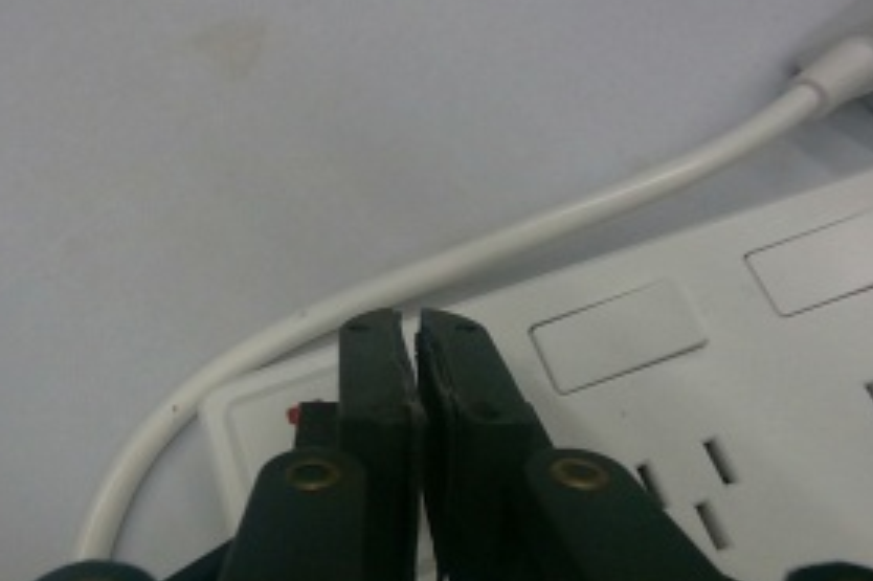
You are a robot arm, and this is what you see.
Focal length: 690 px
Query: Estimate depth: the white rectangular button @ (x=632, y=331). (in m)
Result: Estimated at 0.126 m.
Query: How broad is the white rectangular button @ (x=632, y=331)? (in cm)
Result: Just about 1.3 cm.
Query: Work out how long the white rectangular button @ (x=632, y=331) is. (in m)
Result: Probably 0.029 m.
